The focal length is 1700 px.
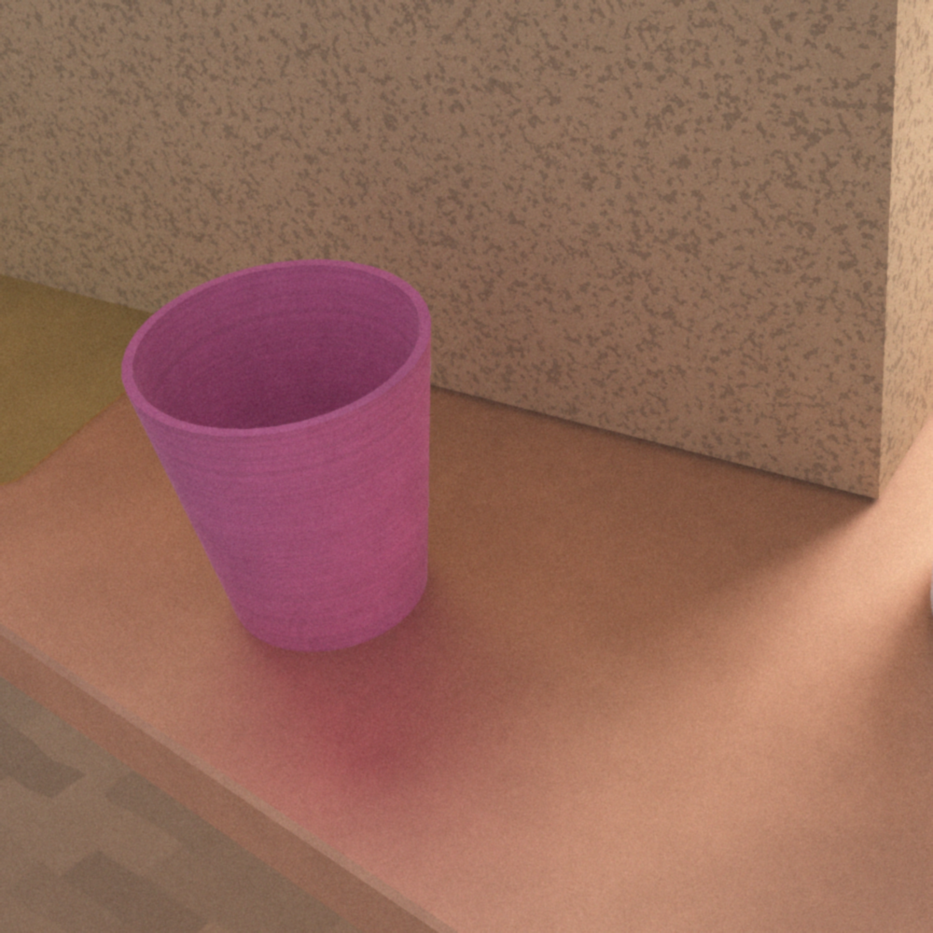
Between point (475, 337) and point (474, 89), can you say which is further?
point (475, 337)

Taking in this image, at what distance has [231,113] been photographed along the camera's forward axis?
55.8 cm

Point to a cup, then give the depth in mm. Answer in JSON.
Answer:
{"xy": [309, 488], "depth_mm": 439}

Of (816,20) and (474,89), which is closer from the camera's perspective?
(816,20)

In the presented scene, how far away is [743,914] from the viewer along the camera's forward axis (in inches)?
15.70

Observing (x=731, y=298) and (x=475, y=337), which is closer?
(x=731, y=298)

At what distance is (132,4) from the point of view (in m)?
0.55

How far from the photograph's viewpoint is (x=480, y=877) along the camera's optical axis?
417 millimetres

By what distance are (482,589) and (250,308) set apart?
0.11 metres

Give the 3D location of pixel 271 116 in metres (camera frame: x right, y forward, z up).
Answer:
(-0.063, 0.549, 0.114)

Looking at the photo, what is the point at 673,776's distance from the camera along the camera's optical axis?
17.11 inches

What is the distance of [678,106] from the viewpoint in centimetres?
46.5

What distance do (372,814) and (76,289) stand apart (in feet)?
1.00

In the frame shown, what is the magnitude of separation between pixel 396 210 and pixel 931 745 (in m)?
0.24

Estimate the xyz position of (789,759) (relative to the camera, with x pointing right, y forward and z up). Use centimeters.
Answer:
(8.3, 43.4, -7.5)

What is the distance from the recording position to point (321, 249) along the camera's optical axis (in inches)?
22.59

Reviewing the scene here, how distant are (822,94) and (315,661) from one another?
208mm

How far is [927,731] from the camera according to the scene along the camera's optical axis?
0.44 meters
